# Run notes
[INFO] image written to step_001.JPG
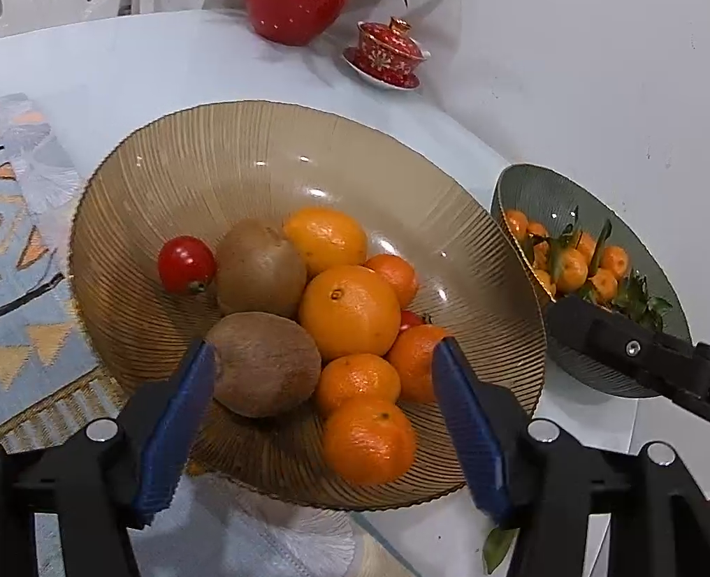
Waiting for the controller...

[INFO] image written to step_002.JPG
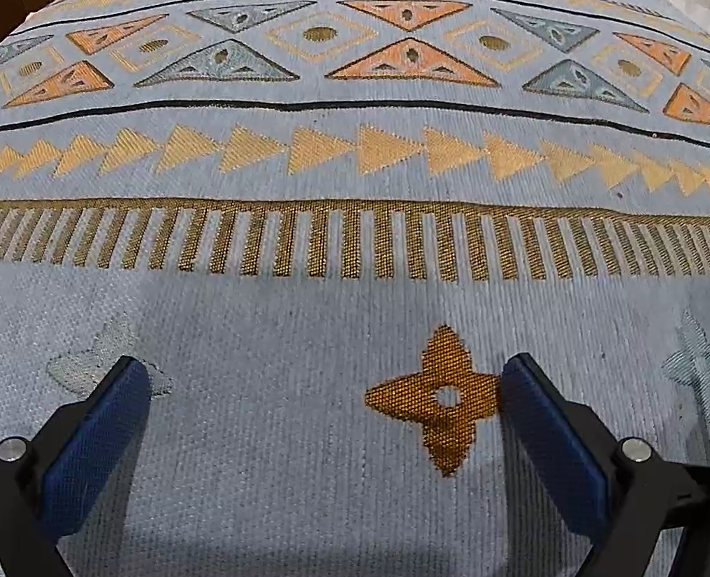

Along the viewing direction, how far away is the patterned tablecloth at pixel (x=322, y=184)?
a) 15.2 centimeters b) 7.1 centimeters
a
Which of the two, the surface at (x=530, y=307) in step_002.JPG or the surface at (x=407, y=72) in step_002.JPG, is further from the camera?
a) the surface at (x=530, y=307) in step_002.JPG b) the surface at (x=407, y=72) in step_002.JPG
b
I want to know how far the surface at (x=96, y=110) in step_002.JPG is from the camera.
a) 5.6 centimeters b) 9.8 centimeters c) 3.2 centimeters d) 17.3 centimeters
d
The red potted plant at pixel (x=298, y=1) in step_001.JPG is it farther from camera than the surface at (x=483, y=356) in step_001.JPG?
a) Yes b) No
a
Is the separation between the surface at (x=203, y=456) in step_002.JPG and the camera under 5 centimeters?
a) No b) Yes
a
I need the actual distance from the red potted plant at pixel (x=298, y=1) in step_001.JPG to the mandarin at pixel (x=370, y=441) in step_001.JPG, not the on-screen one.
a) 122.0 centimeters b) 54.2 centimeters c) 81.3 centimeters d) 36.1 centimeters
b
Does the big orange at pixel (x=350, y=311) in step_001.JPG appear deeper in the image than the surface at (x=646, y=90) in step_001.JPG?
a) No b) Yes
a
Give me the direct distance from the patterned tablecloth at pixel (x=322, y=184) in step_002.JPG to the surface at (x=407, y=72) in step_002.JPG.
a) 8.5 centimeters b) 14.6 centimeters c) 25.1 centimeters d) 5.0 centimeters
a
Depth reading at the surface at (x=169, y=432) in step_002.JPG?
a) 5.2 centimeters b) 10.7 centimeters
b
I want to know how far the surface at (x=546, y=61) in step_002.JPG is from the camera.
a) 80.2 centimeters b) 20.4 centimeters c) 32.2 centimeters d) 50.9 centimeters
b
